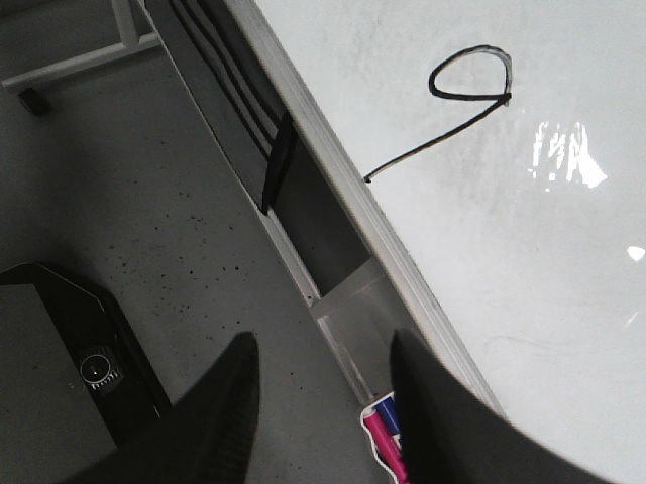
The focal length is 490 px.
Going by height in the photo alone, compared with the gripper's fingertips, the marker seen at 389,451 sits lower.
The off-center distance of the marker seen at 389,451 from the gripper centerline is 57 mm right.
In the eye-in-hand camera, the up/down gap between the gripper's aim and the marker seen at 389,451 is 262 mm down.
